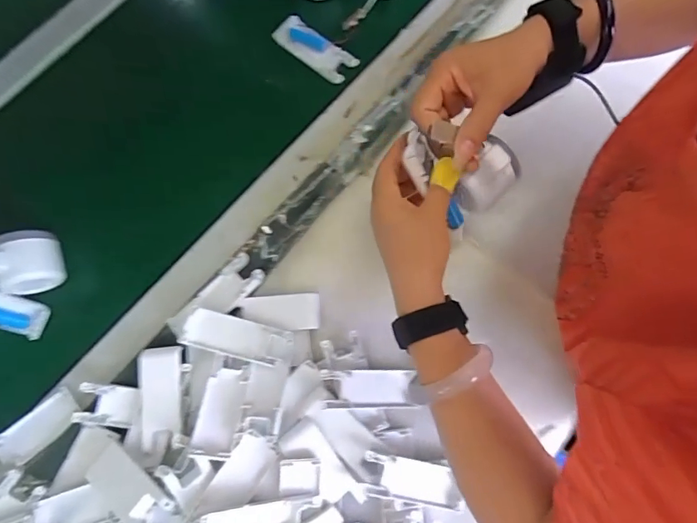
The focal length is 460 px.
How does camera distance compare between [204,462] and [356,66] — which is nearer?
[204,462]

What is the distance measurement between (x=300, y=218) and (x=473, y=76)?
26.5 cm

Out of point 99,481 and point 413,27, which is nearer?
point 99,481

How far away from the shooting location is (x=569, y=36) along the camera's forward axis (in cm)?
34.9

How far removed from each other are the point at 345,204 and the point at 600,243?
0.303 metres

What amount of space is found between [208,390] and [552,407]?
35.1 cm

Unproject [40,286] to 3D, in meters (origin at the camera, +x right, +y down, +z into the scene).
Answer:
(-0.332, 0.026, 0.533)

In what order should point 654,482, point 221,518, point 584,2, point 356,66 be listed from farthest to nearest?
point 356,66 > point 221,518 > point 584,2 > point 654,482

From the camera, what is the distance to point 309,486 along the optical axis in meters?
0.451

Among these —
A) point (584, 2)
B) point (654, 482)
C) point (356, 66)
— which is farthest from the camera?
point (356, 66)

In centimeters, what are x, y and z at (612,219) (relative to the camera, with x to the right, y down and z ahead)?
(16.3, -2.6, 27.4)

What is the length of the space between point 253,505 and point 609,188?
0.394m

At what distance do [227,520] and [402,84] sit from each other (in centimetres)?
49.9

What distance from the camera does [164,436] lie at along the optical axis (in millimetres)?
485

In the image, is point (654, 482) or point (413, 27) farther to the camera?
point (413, 27)

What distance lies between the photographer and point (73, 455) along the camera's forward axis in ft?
1.624

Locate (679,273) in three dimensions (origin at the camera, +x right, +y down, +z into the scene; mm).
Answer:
(167, 6, 221)

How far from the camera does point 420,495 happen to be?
0.451m

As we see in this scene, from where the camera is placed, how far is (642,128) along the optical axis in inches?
11.34

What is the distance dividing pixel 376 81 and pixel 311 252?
22.9 cm

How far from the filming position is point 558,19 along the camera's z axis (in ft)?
1.143

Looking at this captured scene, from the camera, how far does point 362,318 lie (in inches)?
19.89

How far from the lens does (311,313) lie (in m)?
0.500
